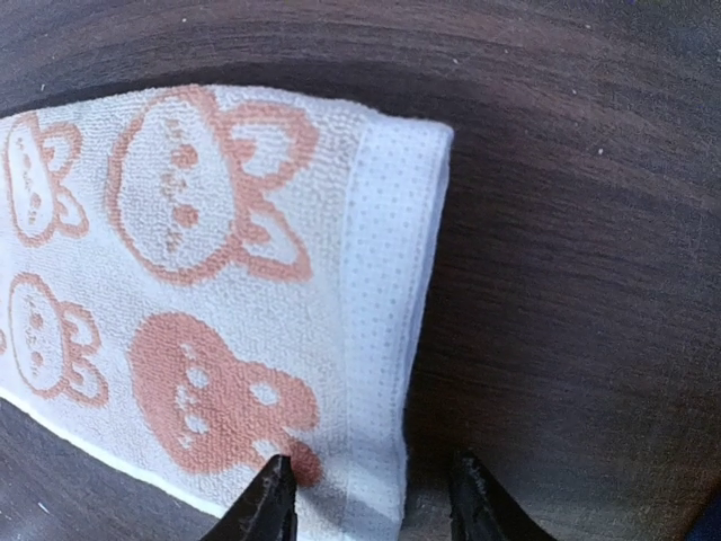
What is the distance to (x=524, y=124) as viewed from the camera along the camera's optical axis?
82 mm

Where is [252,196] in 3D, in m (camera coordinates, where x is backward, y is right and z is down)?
(-0.078, -0.024, -0.015)

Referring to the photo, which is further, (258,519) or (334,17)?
(334,17)

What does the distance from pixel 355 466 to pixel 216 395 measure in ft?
0.134

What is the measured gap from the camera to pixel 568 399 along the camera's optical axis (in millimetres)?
86

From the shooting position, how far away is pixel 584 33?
76 millimetres

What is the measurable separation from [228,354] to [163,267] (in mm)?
28

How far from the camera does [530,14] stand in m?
0.078

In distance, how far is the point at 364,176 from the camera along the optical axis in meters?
0.069

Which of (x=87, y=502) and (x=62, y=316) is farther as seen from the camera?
(x=87, y=502)

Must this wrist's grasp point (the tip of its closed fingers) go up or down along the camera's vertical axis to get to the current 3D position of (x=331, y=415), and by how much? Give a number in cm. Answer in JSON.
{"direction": "up", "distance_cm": 2.0}

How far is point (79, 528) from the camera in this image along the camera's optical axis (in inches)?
5.11

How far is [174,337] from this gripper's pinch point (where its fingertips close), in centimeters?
6.4

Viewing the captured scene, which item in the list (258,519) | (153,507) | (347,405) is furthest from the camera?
(153,507)

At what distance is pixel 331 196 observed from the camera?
2.82 inches

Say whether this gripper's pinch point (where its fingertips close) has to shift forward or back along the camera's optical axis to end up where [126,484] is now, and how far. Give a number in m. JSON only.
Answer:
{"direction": "forward", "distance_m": 0.023}

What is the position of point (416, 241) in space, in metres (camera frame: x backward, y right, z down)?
(-0.069, 0.009, -0.005)

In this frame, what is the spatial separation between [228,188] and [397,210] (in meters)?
0.038

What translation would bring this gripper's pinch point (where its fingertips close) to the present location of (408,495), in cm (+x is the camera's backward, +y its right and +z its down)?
(-0.4, 1.1, 1.1)

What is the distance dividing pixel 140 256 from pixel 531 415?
11.1cm

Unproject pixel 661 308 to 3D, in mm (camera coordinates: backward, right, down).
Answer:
(-80, 78, 11)

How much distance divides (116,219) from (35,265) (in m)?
0.056

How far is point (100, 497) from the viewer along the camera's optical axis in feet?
0.394

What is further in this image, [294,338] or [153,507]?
[153,507]

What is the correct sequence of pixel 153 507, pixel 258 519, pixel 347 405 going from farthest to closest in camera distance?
pixel 153 507, pixel 347 405, pixel 258 519

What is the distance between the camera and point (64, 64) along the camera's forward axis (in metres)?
0.103

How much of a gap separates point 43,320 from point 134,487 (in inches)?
2.88
